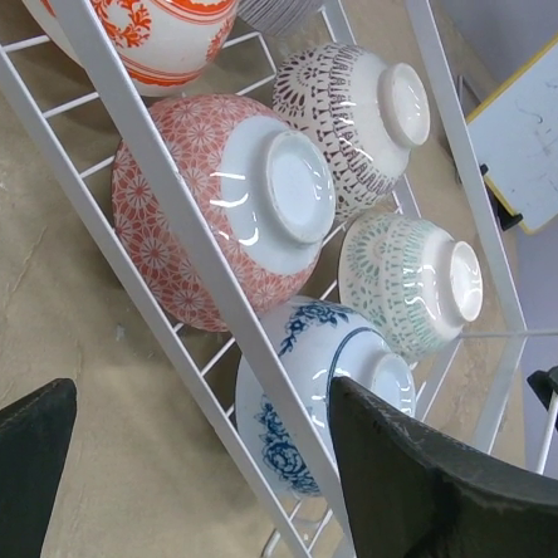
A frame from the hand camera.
[request] Relative position in the image: is the orange-and-white bowl located at (165, 38) right or left of the pink bowl located at (257, 176)?
[reply] left
[request] If someone slid the orange-and-white bowl located at (165, 38) over to the pink bowl located at (257, 176), would it travel up or down in the frame?
[reply] down
